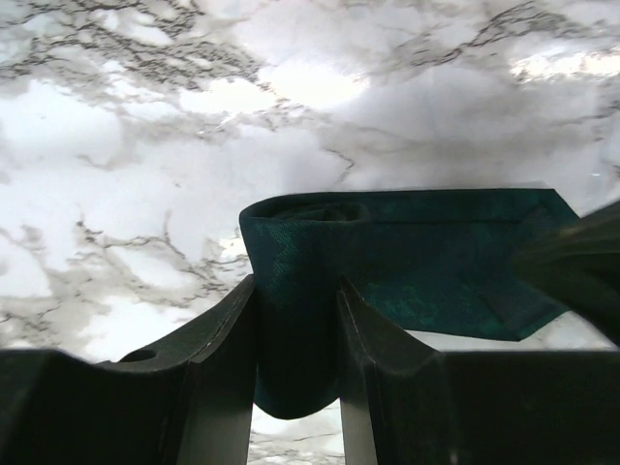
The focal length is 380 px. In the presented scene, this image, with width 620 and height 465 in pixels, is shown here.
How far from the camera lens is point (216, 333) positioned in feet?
0.291

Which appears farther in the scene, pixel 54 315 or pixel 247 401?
pixel 54 315

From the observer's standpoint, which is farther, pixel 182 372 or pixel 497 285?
pixel 497 285

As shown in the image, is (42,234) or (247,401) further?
(42,234)

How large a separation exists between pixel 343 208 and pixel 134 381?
0.134 metres

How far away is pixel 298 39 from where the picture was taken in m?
0.171

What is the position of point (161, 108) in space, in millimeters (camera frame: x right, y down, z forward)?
(-76, -64, 189)

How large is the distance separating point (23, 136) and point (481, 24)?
23.6 cm

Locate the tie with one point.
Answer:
(407, 262)

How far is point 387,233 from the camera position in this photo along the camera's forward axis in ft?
0.612

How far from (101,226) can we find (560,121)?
0.786 feet

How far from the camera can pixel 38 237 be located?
0.732 feet

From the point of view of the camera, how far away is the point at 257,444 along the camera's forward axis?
0.249 meters

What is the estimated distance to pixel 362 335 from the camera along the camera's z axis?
0.283 feet

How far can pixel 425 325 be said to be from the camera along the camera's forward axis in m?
0.199

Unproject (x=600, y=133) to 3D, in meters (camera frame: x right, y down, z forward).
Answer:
(0.127, -0.046, 0.165)

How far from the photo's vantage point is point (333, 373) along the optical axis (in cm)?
13.3

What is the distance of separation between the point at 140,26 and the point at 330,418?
0.783 feet
